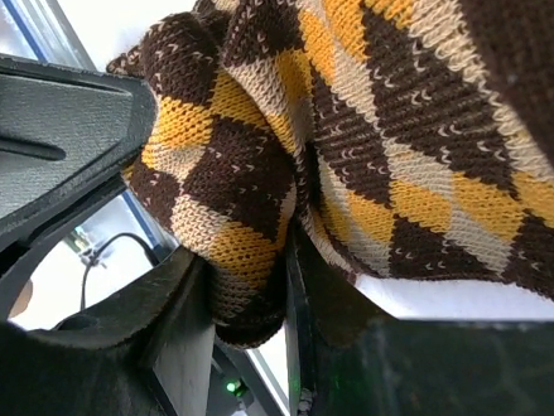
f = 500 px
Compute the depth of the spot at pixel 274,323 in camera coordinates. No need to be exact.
From the lens, the spot at pixel 274,323 is about 0.13m away.

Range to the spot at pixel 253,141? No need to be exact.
Seen from the camera, the spot at pixel 253,141 lies at a depth of 0.11m.

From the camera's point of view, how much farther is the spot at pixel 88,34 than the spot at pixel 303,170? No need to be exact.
Behind the spot at pixel 303,170, at a greater camera distance, sits the spot at pixel 88,34, by 0.10m.

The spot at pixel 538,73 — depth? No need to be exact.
The z-distance from the camera to the spot at pixel 538,73 is 0.06m.

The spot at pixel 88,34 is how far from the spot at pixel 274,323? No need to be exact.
In the real scene, the spot at pixel 274,323 and the spot at pixel 88,34 are separated by 0.16m, point to point.

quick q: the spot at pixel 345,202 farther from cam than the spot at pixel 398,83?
yes

